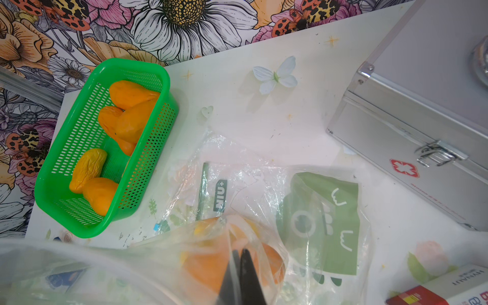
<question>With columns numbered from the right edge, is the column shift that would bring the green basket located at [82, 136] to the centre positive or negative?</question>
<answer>negative</answer>
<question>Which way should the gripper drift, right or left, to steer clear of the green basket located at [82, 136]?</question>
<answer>right</answer>
